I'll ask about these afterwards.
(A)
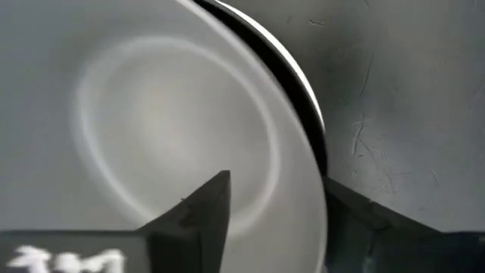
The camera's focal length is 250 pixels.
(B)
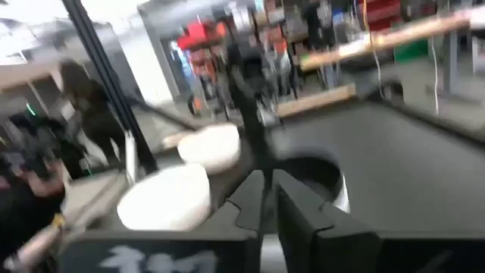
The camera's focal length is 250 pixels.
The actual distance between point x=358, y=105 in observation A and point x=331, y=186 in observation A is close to 9 centimetres.
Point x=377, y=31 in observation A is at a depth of 14 centimetres.
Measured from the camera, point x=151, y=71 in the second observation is 420 centimetres away.
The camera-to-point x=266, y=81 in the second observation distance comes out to 60 centimetres.
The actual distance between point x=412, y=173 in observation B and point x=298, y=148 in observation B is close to 22 centimetres.
